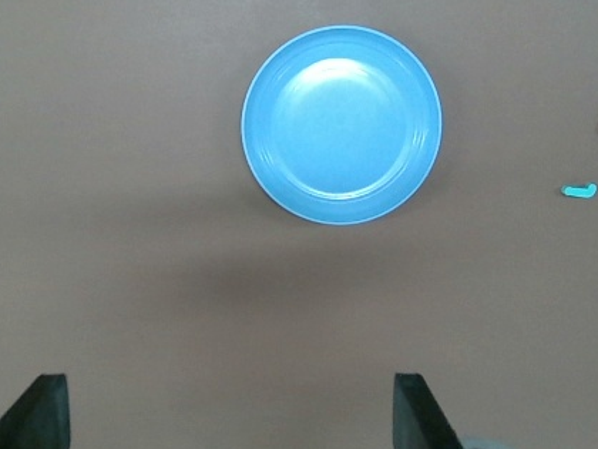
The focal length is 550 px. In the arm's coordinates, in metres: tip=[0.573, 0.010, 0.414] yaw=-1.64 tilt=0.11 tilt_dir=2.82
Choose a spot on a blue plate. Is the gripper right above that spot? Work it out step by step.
Blue plate: at (341, 117)
Where the gripper would land: (269, 160)
Gap right in the picture ≈ 0.073 m
Gap up in the picture ≈ 0.041 m
Picture right, in the arm's axes = (cos(yaw), sin(yaw)) = (cos(-1.64), sin(-1.64)) = (-0.069, -0.998)
Picture up, in the arm's axes = (-sin(yaw), cos(yaw)) = (0.998, -0.069)
Move = gap right * picture right + gap up * picture up = 0.073 * (-0.069, -0.998) + 0.041 * (0.998, -0.069) = (0.036, -0.076) m
Target = tip + move = (0.573, 0.010) + (0.036, -0.076) = (0.609, -0.066) m
Distance to move = sqrt(0.036^2 + (-0.076)^2) = 0.084 m
Lined up (within 0.02 m)? 0.084 >= 0.02, so no
